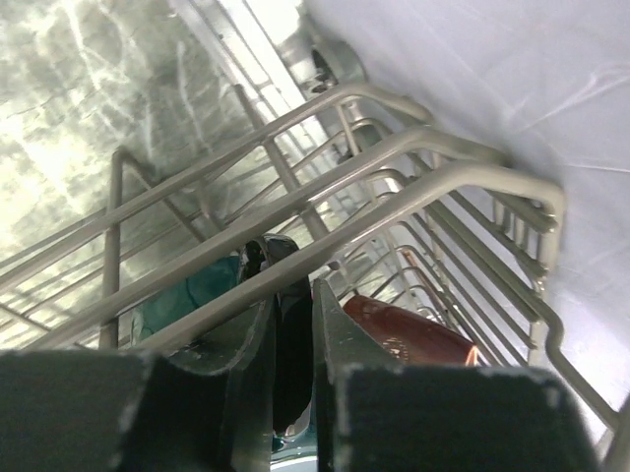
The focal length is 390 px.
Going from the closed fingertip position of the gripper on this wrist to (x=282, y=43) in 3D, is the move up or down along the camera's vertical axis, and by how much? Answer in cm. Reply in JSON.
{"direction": "up", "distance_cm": 10.1}

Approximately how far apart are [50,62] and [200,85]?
0.054 metres

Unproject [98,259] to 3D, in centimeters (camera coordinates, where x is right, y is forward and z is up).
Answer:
(-12.3, 21.9, -1.2)

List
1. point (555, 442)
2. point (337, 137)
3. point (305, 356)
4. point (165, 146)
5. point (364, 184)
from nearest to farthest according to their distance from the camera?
point (555, 442)
point (305, 356)
point (165, 146)
point (337, 137)
point (364, 184)

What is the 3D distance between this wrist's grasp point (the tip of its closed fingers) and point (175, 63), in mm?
102

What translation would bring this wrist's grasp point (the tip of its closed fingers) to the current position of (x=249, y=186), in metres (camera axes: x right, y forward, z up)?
(-0.030, 0.065, 0.047)

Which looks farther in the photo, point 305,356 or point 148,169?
point 148,169

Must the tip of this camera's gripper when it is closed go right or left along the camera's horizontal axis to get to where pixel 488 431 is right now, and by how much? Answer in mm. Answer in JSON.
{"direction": "right", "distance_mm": 19}

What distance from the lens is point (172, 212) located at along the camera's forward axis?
0.208 meters

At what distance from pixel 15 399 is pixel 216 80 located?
0.158 meters

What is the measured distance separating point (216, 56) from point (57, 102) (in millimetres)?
65

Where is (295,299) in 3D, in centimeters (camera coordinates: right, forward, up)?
(-0.6, 13.0, -2.1)

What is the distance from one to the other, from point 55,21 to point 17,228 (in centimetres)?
10.6

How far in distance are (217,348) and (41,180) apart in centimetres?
14.8

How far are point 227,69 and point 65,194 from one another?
0.098m

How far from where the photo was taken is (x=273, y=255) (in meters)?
0.132

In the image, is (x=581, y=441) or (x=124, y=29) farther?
(x=124, y=29)

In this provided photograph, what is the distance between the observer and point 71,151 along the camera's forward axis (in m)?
0.168

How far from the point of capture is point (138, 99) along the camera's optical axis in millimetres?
160

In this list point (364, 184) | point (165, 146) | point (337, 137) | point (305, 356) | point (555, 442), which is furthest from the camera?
point (364, 184)

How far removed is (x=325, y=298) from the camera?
115 mm

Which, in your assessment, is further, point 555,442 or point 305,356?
point 305,356

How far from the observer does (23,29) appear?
0.429 ft

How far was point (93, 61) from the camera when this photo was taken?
0.144 metres

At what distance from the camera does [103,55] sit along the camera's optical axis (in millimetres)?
144

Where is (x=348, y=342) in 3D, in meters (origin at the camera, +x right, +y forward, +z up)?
(0.008, 0.083, -0.022)

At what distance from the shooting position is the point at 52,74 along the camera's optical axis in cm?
14.3
